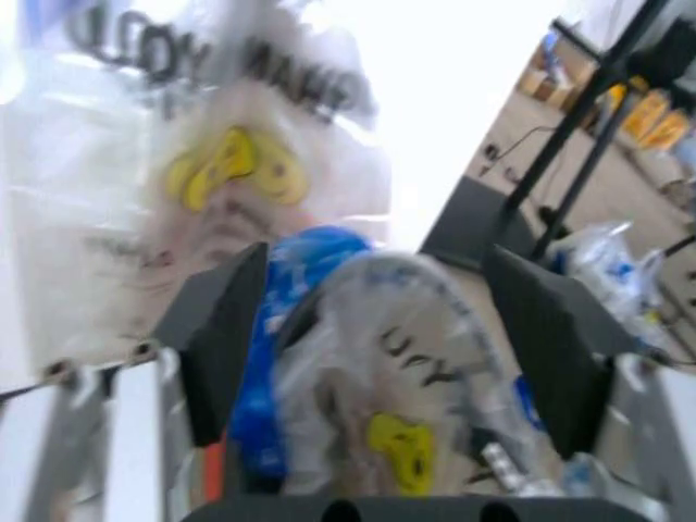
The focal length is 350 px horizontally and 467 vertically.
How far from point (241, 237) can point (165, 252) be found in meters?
0.112

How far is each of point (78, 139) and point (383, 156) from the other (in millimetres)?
281

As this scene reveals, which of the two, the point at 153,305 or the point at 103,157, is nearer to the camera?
the point at 103,157

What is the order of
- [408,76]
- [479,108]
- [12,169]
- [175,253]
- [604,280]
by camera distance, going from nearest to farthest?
1. [12,169]
2. [175,253]
3. [408,76]
4. [479,108]
5. [604,280]

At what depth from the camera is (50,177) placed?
0.268 m

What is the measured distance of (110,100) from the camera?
0.263 meters

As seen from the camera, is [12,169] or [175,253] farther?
[175,253]

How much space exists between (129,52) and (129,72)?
1.1 centimetres

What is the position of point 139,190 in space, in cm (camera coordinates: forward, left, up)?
(29.9, 18.1, 4.9)

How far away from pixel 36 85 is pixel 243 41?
0.490 feet

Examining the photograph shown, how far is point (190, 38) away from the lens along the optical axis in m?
0.269

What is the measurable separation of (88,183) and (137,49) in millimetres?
92

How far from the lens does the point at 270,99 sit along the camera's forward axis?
0.348 meters

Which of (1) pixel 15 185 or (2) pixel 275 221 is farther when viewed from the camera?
(2) pixel 275 221

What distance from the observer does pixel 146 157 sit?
292 mm

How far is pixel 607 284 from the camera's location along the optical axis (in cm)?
133.4

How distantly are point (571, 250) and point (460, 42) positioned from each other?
46.39 inches

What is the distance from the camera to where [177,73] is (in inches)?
10.82

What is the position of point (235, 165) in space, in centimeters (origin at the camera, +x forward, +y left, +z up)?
(37.9, 12.4, 8.1)

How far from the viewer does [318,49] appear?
327mm

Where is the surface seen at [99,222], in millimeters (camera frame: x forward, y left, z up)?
(296, 214, 28)

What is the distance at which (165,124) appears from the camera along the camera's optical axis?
288 mm

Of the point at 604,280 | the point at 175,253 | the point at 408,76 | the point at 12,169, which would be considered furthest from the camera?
the point at 604,280
